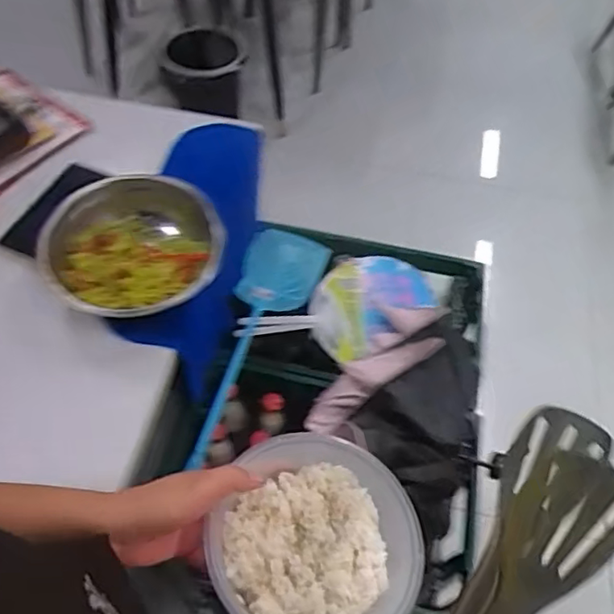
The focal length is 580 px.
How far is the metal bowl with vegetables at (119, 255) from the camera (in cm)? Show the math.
Opposite edges: (36, 246), (225, 246)
Actual size ≈ 21.7 cm
Apparent size = 225 - 36 = 189 px
Depth = focal length · actual size / apparent size = 580 · 21.7 / 189 = 66.6 cm
